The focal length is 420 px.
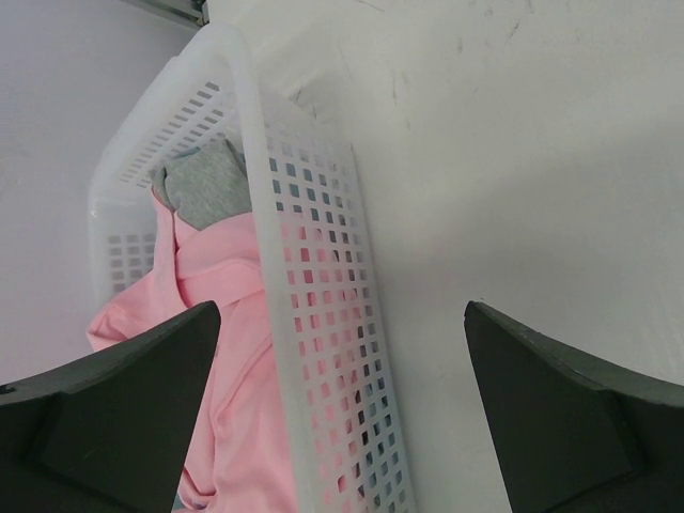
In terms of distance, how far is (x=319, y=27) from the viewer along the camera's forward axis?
0.296m

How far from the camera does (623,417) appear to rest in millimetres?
65

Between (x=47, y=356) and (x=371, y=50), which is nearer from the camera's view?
(x=371, y=50)

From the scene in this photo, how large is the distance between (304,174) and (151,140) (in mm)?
127

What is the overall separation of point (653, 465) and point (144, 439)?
99 millimetres

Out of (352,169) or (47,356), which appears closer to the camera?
(352,169)

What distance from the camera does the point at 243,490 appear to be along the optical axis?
8.67 inches

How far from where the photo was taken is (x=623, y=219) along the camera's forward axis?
170mm

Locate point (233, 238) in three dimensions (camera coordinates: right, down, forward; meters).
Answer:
(-0.062, -0.014, 0.234)

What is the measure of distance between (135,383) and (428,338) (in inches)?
6.88

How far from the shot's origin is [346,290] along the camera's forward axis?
0.739 feet

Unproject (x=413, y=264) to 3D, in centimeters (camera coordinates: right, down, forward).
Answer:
(4.0, 0.1, 24.5)

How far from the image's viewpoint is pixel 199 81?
223 mm

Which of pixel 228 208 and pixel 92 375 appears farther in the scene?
pixel 228 208

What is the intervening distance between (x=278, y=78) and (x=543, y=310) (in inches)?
10.29

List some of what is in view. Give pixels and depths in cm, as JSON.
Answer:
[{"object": "grey cloth", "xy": [203, 184], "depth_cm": 26.5}]

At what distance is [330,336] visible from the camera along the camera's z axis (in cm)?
20.5

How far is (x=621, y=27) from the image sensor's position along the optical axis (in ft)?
0.554
